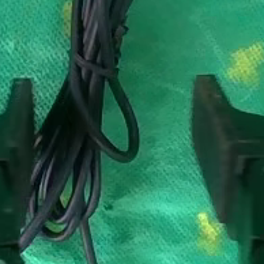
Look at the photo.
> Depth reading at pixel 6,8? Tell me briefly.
16.6 cm.
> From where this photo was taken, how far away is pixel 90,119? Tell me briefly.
Depth: 17.0 cm.
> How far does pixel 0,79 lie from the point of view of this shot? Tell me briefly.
Approximately 17.1 cm.
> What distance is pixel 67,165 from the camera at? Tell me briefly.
Looks like 17.6 cm.
